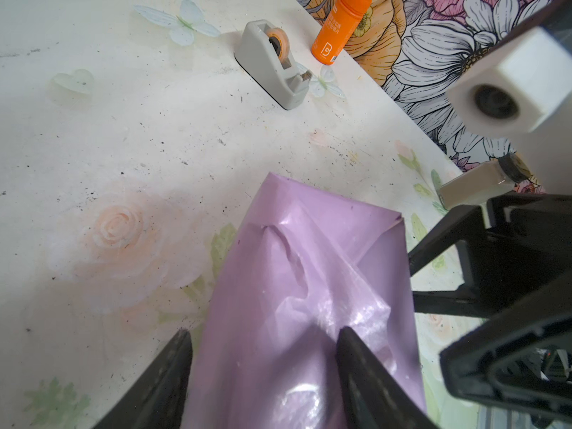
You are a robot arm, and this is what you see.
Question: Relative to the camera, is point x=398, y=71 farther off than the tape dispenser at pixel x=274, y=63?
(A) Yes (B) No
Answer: A

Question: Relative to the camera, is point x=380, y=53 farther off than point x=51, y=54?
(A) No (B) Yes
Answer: B

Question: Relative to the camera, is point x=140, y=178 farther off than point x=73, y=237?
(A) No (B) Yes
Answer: B

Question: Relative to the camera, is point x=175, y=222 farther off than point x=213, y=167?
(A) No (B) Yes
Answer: A

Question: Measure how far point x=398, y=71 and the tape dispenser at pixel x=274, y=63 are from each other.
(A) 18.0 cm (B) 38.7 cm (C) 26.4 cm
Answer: B

